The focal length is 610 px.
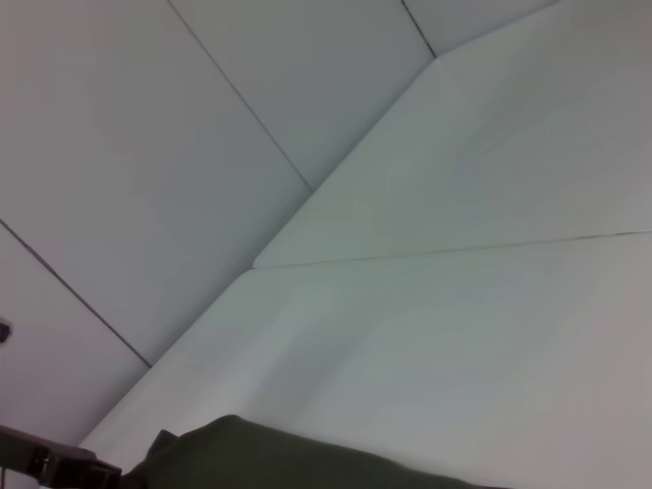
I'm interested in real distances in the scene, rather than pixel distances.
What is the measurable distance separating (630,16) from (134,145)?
672 millimetres

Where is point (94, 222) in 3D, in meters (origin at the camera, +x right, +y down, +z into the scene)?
(-0.323, -0.035, 0.845)

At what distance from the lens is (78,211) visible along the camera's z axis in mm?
833

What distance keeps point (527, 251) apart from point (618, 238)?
77 mm

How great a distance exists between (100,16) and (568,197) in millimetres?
664

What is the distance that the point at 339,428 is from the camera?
0.494 m

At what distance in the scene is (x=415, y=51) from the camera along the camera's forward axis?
1.195 metres

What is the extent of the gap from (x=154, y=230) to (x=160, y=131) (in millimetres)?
144

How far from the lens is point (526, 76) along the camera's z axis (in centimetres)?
84.4

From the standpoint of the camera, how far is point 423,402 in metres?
0.454

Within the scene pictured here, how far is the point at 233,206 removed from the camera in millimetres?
974

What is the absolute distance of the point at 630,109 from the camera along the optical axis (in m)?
0.600

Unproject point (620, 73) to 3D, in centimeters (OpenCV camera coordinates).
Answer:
(31.1, -18.8, 67.0)

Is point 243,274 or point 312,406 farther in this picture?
point 243,274

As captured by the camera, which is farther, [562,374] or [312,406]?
[312,406]

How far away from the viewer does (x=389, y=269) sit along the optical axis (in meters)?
0.655
